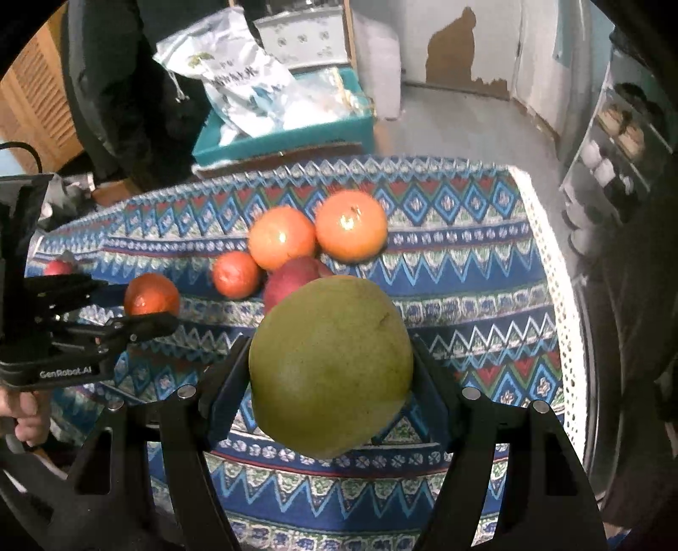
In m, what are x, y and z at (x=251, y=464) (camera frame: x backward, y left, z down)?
(-0.166, 0.063, 0.156)

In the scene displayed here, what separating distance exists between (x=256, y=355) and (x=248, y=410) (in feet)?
0.466

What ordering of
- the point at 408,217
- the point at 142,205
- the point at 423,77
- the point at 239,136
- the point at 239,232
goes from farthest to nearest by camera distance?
the point at 423,77
the point at 239,136
the point at 142,205
the point at 239,232
the point at 408,217

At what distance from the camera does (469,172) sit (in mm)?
259

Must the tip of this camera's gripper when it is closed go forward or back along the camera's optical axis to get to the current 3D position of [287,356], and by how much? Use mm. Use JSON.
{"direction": "back", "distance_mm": 43}

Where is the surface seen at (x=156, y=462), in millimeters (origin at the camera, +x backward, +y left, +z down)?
(-161, 165, 182)

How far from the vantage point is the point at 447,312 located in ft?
0.704

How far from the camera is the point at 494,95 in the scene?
3.564 feet

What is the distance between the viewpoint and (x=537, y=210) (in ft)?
0.719

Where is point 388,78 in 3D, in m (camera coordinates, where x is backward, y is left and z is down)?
(-0.800, -0.238, -0.770)

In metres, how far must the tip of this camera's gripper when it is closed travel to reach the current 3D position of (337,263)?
0.137

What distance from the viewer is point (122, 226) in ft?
1.009

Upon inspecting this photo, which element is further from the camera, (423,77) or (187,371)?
(423,77)

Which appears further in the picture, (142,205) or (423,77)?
(423,77)

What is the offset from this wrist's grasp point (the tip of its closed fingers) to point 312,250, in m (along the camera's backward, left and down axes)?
(-0.106, 0.015, -0.058)

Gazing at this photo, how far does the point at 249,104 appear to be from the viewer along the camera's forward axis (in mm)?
434

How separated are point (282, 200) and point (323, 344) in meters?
0.240

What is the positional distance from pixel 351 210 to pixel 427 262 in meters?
0.092

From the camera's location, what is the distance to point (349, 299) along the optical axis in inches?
3.73

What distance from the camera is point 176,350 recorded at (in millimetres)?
236

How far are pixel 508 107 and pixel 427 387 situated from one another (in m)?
1.737

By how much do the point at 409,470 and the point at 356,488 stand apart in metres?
0.044

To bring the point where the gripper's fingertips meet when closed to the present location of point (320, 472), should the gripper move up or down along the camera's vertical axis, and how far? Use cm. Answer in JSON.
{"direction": "down", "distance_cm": 11.8}

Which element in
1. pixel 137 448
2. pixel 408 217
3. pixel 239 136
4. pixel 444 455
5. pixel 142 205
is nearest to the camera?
pixel 137 448

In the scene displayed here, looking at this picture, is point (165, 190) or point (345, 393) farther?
point (165, 190)

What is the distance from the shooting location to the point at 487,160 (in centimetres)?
80.9

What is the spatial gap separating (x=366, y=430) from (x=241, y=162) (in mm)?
490
